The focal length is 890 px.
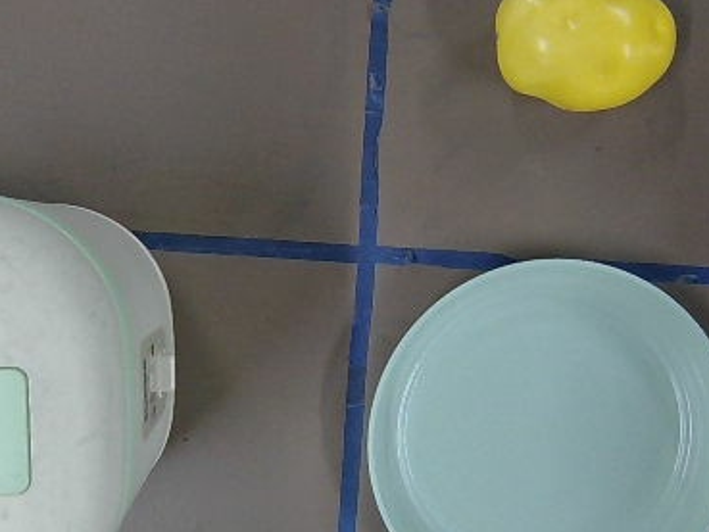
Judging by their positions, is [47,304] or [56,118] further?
[56,118]

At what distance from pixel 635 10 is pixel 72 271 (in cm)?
30.0

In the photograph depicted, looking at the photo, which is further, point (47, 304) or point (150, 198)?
point (150, 198)

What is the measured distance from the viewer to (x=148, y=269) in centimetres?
43.8

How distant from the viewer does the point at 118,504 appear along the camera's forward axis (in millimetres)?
334

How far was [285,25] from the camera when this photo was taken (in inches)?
19.16

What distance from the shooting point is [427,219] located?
0.495 m

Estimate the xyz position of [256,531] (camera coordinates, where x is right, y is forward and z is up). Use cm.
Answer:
(-5.6, 50.3, -15.1)

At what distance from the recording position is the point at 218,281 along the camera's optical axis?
1.621 ft

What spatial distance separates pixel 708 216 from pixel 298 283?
232 millimetres

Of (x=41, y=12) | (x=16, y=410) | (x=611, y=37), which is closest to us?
(x=16, y=410)

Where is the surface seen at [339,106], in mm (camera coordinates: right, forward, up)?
(-8, 490, 88)

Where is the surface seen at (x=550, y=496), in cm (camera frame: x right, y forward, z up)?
(11.0, 49.6, -13.0)

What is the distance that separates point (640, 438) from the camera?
0.496 metres

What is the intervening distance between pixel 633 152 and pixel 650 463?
6.89 inches

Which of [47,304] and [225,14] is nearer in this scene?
[47,304]

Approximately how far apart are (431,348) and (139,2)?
245 mm

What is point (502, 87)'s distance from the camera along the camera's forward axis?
0.490 m

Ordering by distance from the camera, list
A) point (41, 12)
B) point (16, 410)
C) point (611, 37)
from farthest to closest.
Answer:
point (41, 12), point (611, 37), point (16, 410)

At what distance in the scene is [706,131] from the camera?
0.494 meters

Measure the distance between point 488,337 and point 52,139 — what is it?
26.2 centimetres

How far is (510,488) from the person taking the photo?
0.495 meters

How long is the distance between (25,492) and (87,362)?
0.050 meters
